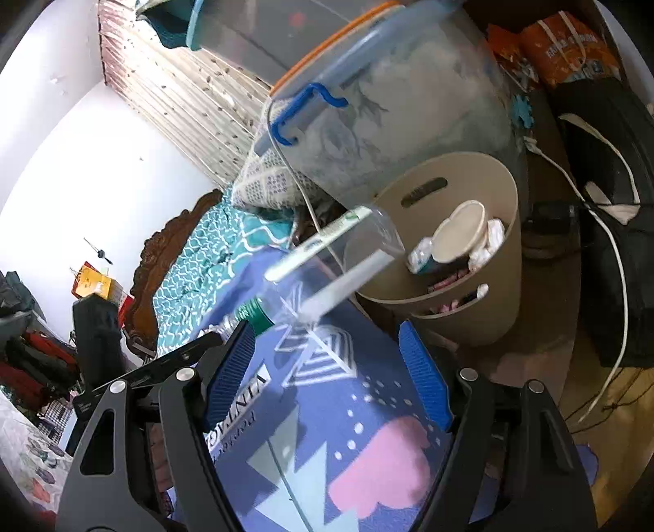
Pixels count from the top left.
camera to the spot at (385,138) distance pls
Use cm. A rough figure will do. 32 centimeters.
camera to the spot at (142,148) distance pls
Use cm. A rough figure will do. 186 centimeters.
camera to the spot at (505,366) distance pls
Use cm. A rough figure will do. 26 centimeters.
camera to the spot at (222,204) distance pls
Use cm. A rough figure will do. 224 centimeters.
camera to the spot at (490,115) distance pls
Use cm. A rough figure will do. 23 centimeters.
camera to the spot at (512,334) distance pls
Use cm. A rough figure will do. 28 centimeters.
